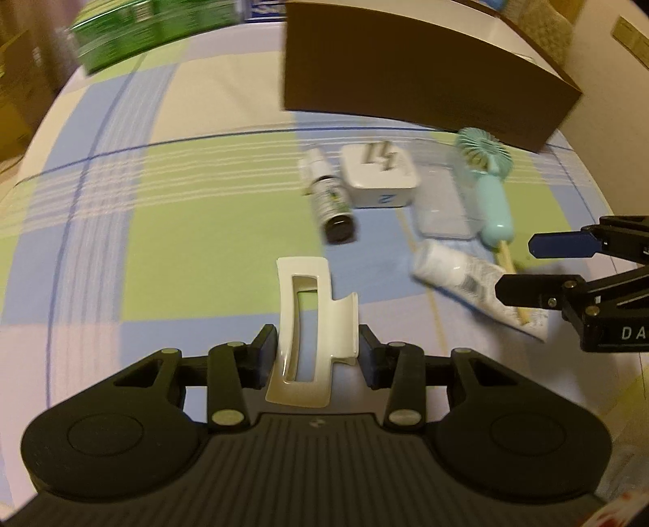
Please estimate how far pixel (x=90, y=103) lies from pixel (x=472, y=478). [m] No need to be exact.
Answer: 0.47 m
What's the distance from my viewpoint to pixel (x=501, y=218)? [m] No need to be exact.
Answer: 0.21 m
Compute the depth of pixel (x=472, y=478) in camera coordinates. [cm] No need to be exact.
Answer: 4 cm
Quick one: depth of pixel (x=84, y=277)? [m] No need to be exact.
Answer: 0.18 m
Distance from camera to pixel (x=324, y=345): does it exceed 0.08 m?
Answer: yes
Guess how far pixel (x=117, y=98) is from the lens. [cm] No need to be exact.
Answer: 28 cm
